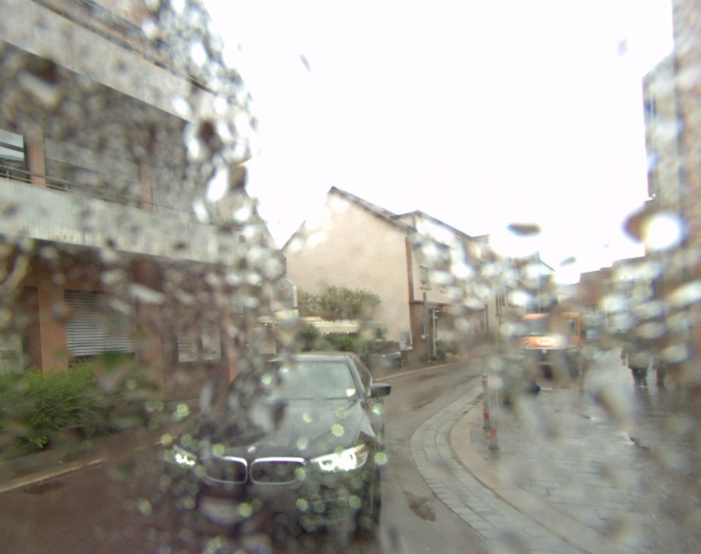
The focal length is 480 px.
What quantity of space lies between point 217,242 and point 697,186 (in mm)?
11682

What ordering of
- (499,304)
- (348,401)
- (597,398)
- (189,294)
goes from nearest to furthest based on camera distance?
(348,401) < (597,398) < (189,294) < (499,304)

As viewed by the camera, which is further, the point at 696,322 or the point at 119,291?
the point at 696,322

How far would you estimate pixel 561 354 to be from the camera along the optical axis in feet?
59.8

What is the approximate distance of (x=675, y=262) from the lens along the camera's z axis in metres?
18.8

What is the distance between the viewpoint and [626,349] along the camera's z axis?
14.4m

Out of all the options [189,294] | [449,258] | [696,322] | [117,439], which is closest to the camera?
[117,439]

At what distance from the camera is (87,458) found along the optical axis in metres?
6.31

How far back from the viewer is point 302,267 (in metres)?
32.6

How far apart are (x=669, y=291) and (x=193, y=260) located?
1556 cm

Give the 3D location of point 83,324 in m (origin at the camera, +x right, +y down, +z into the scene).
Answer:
(-6.29, 1.01, 10.19)

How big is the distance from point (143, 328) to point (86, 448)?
5370 millimetres

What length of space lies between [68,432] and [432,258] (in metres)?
27.7

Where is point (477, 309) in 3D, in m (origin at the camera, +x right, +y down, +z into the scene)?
(8.99, 2.68, 40.01)

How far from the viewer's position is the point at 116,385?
733cm

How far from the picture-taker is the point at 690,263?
14.8 m

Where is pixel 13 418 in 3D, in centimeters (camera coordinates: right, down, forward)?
(-424, 172, 507)

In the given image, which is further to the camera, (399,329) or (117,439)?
(399,329)

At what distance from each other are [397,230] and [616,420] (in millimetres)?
21125

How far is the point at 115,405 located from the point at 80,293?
438 centimetres

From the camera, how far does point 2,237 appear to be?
24.1 feet

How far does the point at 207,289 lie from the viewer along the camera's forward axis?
45.7ft
